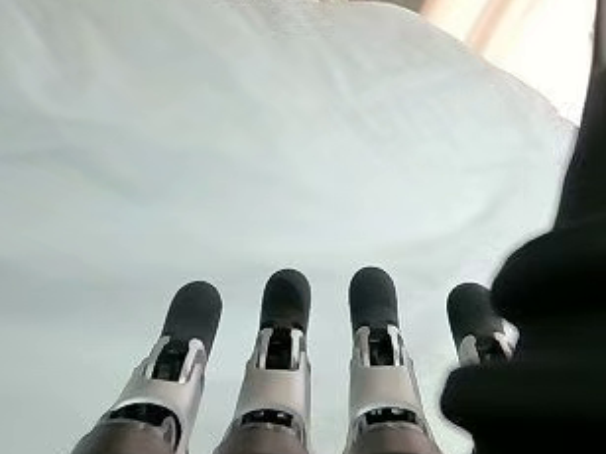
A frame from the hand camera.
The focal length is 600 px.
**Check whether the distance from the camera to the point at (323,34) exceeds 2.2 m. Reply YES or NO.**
NO

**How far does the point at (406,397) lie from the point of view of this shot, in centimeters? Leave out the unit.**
11.3

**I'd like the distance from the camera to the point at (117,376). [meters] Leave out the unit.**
0.304

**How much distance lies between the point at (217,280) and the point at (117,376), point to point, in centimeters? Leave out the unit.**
8.4

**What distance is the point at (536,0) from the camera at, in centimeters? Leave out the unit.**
243.7

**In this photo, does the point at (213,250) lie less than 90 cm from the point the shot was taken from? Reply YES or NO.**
YES

